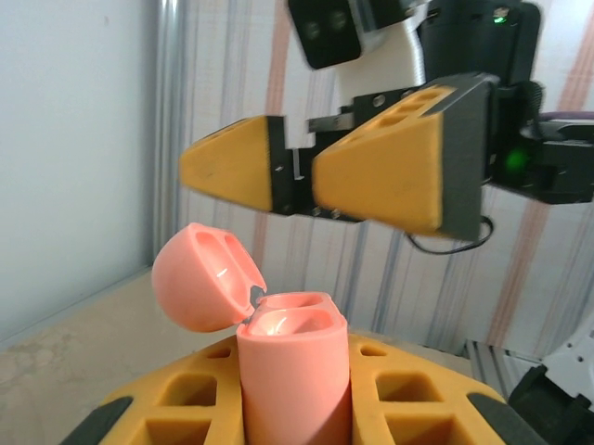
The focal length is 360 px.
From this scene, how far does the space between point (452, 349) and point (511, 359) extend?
0.107 metres

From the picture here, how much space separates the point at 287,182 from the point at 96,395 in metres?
0.455

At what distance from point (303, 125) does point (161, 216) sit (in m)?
0.417

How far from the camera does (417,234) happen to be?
118 mm

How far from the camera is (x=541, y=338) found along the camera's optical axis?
687 mm

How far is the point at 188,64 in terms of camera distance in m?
0.794

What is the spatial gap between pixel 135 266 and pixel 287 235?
0.428 meters

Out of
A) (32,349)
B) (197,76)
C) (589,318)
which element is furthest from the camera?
(197,76)

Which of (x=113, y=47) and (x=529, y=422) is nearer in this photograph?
(x=529, y=422)

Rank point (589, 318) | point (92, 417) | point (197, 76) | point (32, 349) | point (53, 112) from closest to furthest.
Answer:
point (92, 417)
point (589, 318)
point (32, 349)
point (53, 112)
point (197, 76)

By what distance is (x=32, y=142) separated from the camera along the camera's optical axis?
614mm

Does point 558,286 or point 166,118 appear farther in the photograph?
point 166,118

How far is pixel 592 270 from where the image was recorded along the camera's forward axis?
637 millimetres

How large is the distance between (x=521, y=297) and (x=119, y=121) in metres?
0.894

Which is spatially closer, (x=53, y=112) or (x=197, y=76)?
(x=53, y=112)

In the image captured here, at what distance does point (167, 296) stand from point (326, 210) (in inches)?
6.21

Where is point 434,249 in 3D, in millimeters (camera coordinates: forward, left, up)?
(714, -280, -59)

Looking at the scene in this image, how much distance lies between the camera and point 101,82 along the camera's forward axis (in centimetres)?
71.6

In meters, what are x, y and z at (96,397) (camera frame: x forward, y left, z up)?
(0.483, 0.266, -0.239)

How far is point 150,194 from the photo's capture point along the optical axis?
0.896 metres

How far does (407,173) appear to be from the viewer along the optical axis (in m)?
0.107

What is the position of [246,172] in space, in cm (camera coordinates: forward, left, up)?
(20.4, 2.6, 2.7)

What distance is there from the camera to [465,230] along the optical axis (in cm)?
12.3
